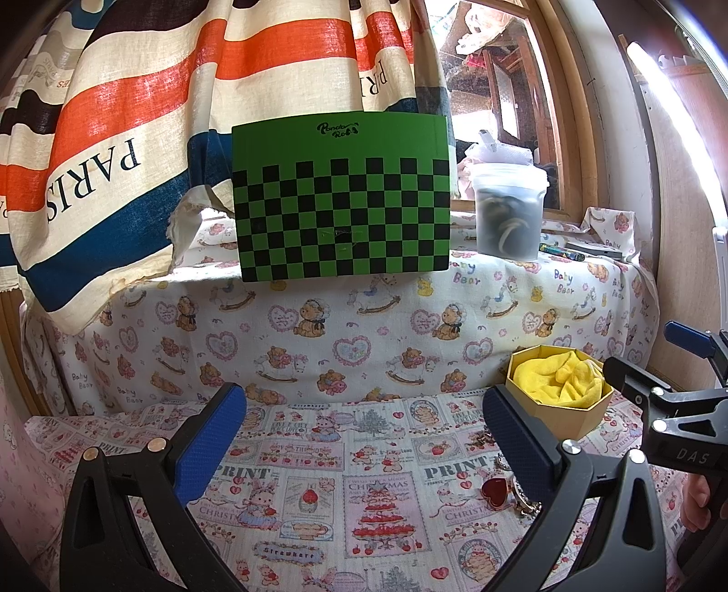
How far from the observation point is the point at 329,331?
0.839ft

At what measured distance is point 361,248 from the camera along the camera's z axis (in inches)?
8.36

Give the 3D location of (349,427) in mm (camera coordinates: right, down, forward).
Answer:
(-12, 114, 241)

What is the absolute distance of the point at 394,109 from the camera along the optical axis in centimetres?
26.9

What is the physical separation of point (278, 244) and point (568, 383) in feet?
1.034

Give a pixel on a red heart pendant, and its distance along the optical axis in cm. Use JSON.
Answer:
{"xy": [495, 490], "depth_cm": 15.6}

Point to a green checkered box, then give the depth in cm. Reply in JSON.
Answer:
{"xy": [341, 200], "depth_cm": 19.8}

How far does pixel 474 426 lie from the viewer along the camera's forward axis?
22.7 centimetres

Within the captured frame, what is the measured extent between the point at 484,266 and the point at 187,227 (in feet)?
0.918

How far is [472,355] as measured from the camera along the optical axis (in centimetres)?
27.2

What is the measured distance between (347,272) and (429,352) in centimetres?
11.7

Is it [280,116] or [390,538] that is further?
[280,116]

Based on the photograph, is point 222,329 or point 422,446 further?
point 222,329

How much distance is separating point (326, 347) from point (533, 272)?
0.729 ft

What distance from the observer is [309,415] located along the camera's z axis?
0.840ft

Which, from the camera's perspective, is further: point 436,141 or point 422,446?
point 422,446

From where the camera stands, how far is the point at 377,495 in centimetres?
16.7

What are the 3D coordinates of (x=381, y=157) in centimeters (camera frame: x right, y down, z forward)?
(1.5, -10.9, 18.8)

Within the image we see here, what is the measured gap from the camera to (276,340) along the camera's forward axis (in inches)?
9.93

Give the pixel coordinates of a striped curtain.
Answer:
(136, 114)
